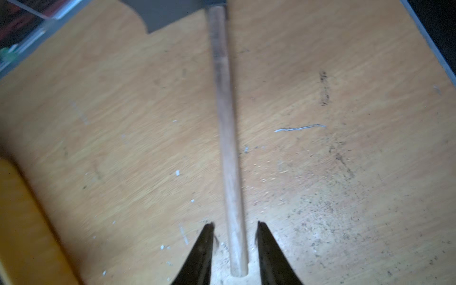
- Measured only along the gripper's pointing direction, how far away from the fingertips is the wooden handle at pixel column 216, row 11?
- Approx. 18.6 centimetres
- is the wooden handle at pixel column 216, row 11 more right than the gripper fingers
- No
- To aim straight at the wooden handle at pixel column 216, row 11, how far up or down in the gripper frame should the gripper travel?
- Up: 13.5 centimetres
